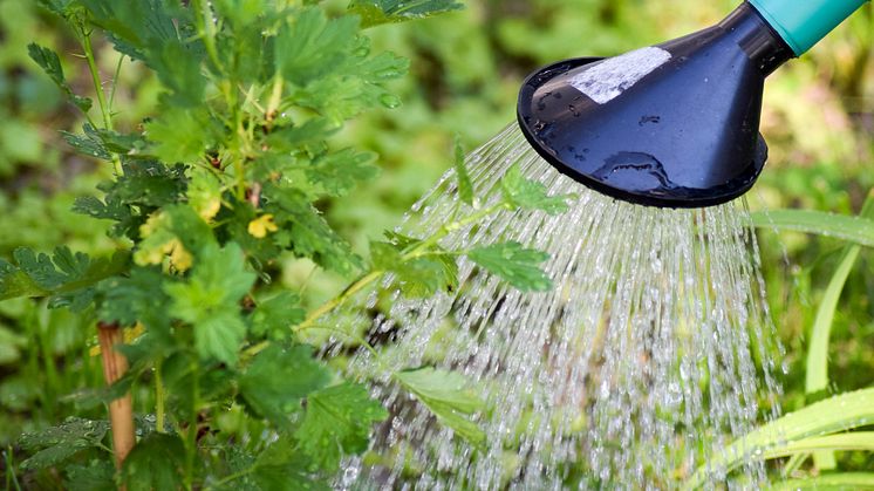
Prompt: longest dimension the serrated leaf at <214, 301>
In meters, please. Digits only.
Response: 0.050

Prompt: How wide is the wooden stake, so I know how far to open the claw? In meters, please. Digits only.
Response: 0.012

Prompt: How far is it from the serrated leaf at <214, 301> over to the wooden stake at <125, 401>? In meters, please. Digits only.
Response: 0.123

